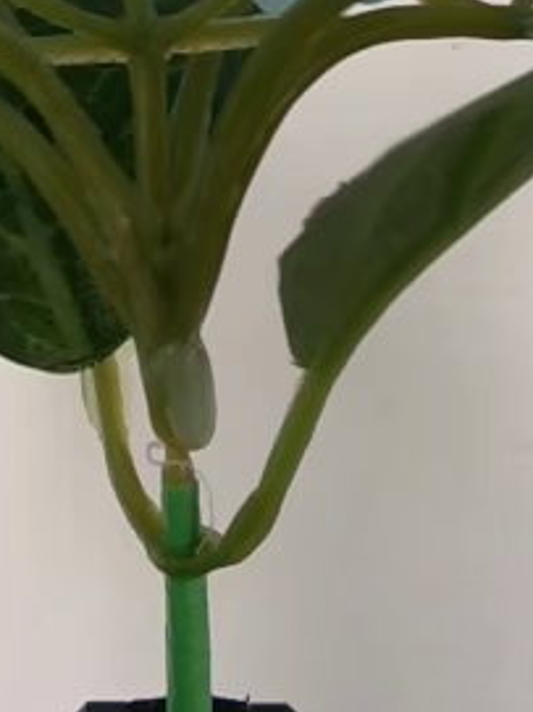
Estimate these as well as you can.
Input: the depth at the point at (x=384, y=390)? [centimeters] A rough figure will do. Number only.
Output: 38
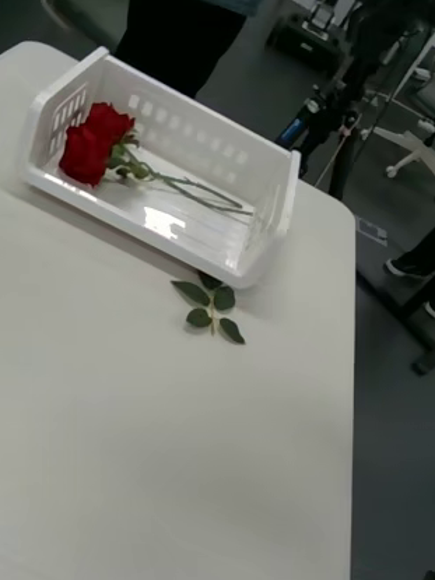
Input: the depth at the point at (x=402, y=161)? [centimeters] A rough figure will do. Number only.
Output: 346
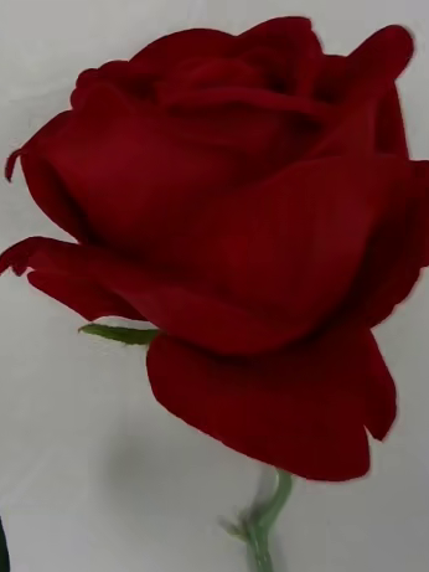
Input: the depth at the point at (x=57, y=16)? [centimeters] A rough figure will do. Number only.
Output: 12
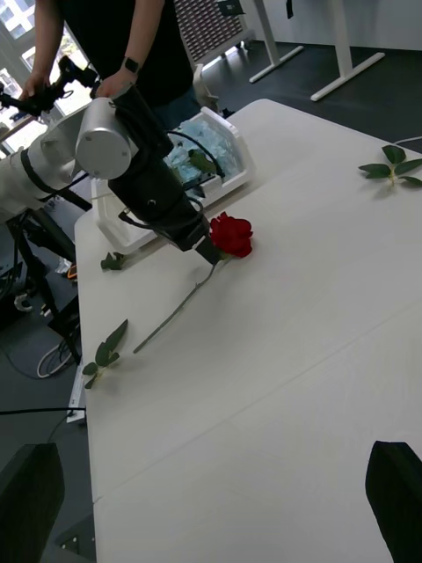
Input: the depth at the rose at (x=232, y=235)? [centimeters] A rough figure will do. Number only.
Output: 62
